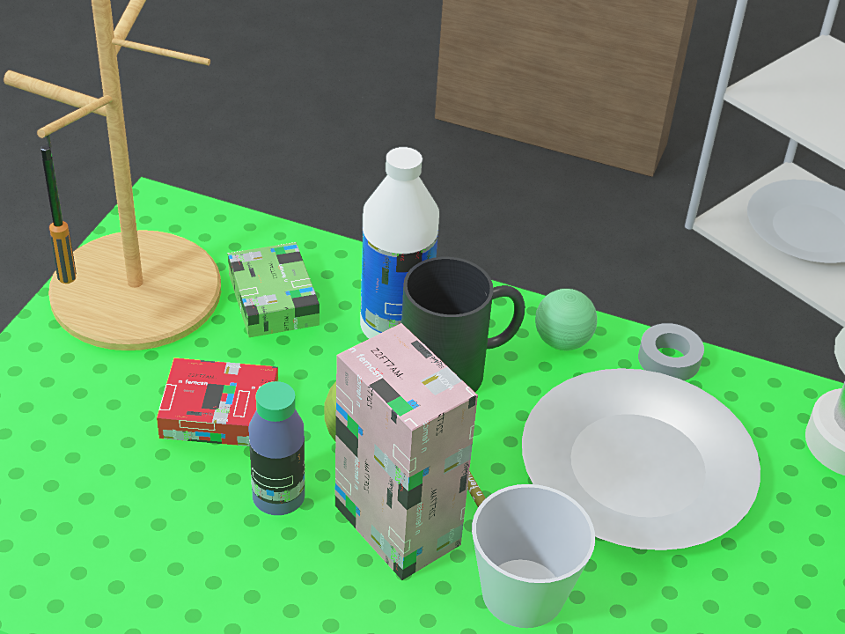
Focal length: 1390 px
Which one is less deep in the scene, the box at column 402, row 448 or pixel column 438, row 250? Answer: the box at column 402, row 448
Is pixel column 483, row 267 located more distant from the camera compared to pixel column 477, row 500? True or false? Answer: true
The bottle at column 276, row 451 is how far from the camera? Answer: 107.6 cm
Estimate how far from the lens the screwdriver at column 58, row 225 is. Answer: 112.5 cm
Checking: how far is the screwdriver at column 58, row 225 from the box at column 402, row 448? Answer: 35.2 cm
